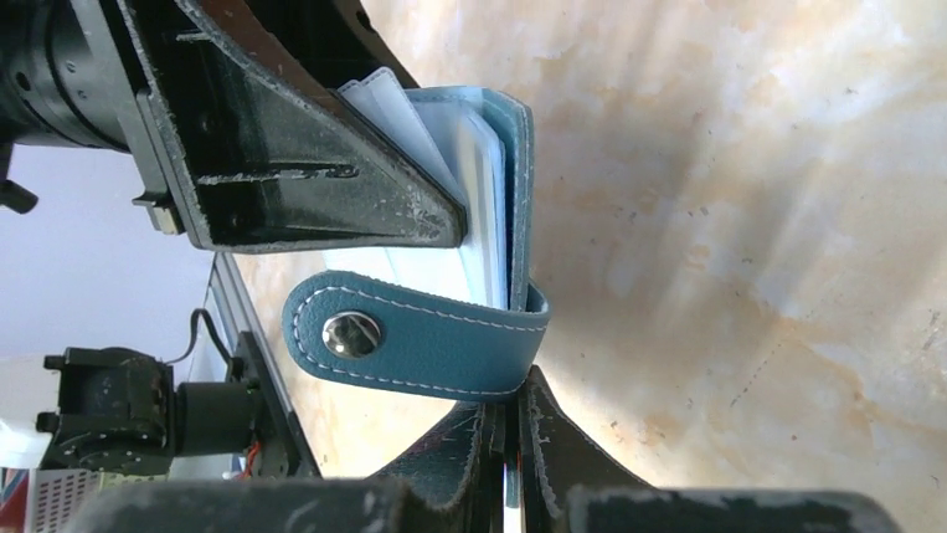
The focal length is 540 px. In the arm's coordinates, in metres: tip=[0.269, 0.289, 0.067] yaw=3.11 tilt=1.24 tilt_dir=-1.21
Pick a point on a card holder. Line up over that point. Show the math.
Card holder: pixel (381, 336)
Going straight down, the gripper lands at: (634, 382)
Gap right in the picture ~ 0.026 m, ignoring height (the point only appears left of the landing spot because of the viewpoint)
Gap up in the picture ~ 0.004 m
Picture right, in the arm's axes = (cos(yaw), sin(yaw)) = (cos(3.11), sin(3.11)) = (-1.000, 0.032)
Picture up, in the arm's axes = (-sin(yaw), cos(yaw)) = (-0.032, -1.000)
Move = gap right * picture right + gap up * picture up = 0.026 * (-1.000, 0.032) + 0.004 * (-0.032, -1.000) = (-0.026, -0.003) m
Target = tip + move = (0.269, 0.289) + (-0.026, -0.003) = (0.243, 0.286) m
Distance to move = sqrt((-0.026)**2 + (-0.003)**2) = 0.026 m
Lined up already (within 0.02 m)? 0.026 >= 0.02, so no
